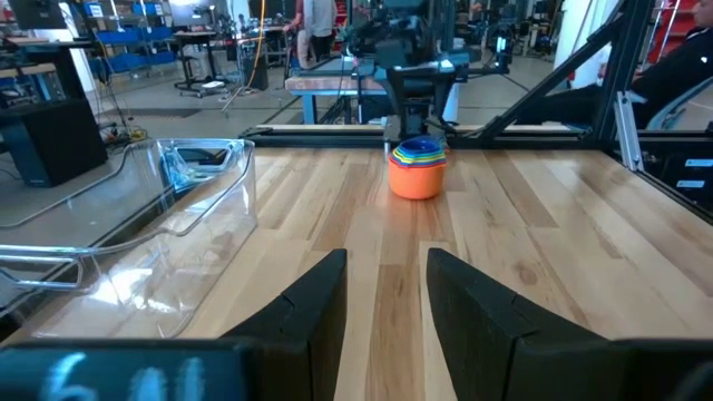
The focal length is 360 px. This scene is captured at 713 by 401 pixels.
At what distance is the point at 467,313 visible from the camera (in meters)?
0.077

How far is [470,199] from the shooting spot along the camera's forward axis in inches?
20.88

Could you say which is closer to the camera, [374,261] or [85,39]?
[374,261]

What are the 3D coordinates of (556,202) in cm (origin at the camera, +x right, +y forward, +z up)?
(28.5, 51.8, 0.2)

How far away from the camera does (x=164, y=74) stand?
4.995m

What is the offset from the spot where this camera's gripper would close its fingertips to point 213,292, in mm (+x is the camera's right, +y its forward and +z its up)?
(-158, 256, -71)

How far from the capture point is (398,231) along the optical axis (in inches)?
18.07

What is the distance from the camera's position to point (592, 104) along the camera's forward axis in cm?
71.8

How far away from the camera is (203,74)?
4859 millimetres

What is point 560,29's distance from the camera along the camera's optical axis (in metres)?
4.512

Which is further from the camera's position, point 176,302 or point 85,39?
point 85,39

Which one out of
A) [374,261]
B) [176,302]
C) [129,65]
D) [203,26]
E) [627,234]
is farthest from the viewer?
[203,26]

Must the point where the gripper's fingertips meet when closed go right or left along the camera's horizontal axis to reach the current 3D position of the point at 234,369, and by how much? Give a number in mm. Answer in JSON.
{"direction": "left", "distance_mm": 22}

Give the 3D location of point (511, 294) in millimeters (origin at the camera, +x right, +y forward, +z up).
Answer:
(32, 76, -19)

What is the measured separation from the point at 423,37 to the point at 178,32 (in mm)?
4582

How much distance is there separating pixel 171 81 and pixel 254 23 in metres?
1.701

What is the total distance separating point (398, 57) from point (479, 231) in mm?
253

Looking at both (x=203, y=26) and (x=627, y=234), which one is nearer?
(x=627, y=234)

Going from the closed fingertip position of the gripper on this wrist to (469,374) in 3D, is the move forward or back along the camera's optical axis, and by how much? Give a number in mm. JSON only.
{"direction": "back", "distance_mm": 32}

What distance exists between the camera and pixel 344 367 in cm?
28.1

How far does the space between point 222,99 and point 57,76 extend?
5.793 ft

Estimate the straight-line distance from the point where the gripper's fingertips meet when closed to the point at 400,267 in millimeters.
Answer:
289

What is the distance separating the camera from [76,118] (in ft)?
10.020

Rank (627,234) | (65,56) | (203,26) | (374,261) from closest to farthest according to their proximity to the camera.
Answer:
1. (374,261)
2. (627,234)
3. (65,56)
4. (203,26)

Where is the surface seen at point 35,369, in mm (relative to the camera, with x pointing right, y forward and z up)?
(-32, 35, -16)

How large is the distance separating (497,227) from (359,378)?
0.277 metres
